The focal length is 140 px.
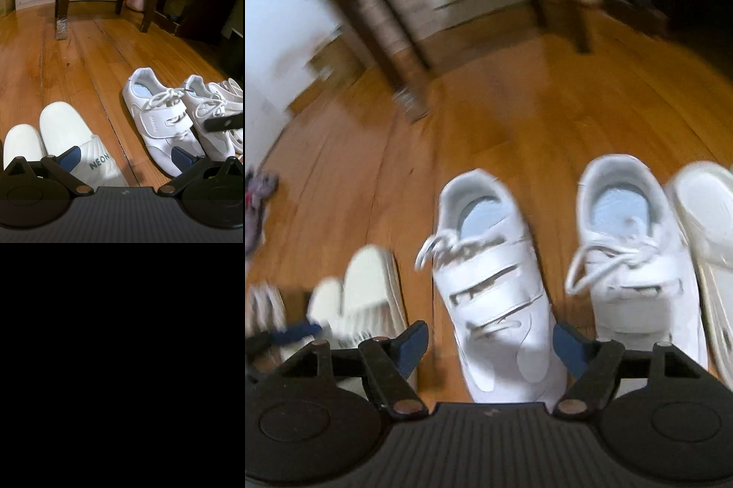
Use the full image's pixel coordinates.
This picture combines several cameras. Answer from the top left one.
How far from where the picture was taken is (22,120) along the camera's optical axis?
26.0 centimetres

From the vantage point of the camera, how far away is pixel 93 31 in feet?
1.783

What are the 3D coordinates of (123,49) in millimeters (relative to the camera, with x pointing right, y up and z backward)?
(5, 268, -486)

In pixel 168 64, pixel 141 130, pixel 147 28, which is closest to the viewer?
pixel 141 130

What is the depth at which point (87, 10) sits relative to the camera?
75.6cm

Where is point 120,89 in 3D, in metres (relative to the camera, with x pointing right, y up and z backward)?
(-0.002, 0.083, -0.362)

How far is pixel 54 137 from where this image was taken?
229 mm

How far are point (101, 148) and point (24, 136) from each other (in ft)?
0.481

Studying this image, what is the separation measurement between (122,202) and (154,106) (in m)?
0.213

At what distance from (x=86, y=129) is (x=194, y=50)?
0.750 m

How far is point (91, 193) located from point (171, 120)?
20.8 centimetres

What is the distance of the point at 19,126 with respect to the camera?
22.3cm

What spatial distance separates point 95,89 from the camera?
34.5cm

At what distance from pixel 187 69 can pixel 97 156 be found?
0.503 m

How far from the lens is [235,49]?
0.495m

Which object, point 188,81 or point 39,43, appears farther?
point 39,43

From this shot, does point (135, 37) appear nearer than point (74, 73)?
No

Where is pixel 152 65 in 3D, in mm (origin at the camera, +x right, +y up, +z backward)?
(104, 190, -456)

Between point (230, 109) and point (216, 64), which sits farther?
point (216, 64)

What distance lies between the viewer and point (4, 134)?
232 mm

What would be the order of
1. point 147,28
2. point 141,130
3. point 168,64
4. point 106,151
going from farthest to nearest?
point 147,28
point 168,64
point 141,130
point 106,151

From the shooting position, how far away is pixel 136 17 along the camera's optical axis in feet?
2.622

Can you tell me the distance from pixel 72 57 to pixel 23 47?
0.820 ft
